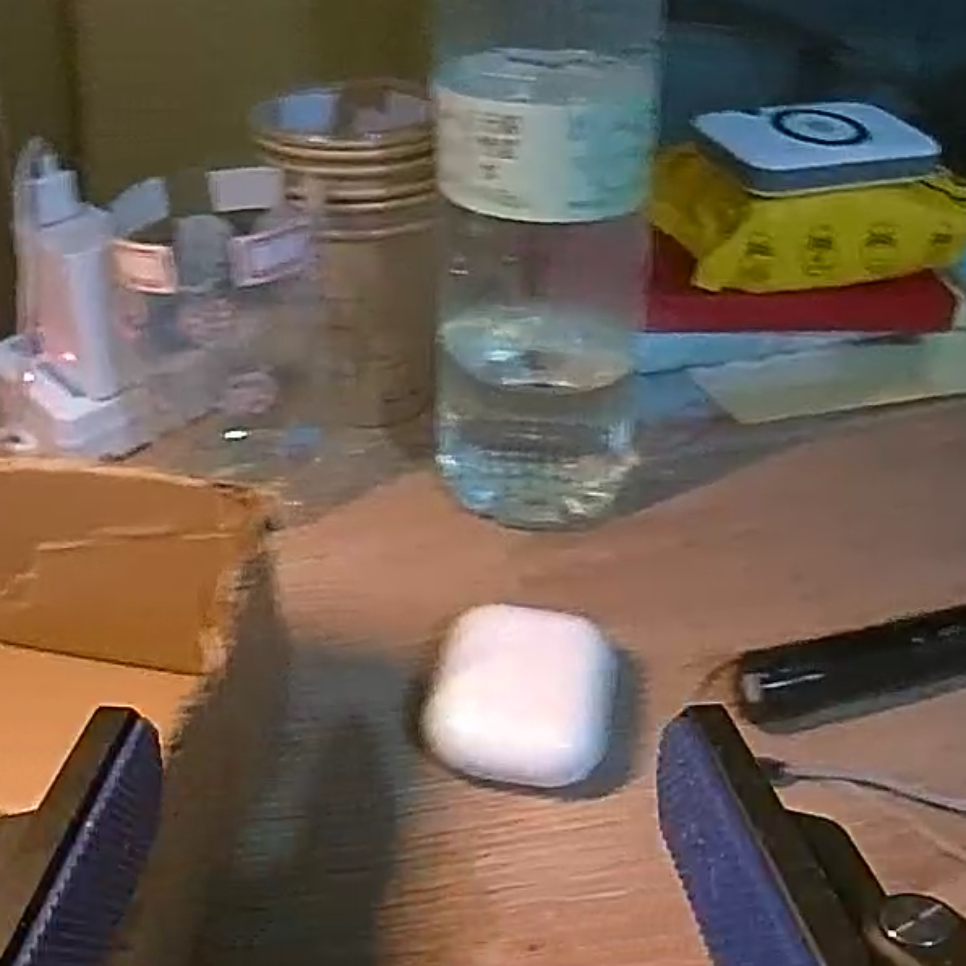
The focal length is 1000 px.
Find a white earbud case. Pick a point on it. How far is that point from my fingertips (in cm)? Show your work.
Where the fingertips would meet: at (417, 732), depth ≈ 12.9 cm
White earbud case: at (519, 715), depth ≈ 23.4 cm
Forward = object depth - fingertip depth = 23.4 - 12.9 = 10.5 cm
Right of the fingertips ≈ 2.5 cm
Down from the fingertips ≈ 2.6 cm
Total distance = √(forward² + right² + down²) = √(10.5² + 2.5² + 2.6²) = 11.1 cm
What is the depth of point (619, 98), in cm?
23.8
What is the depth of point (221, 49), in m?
0.387
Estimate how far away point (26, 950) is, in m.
0.073
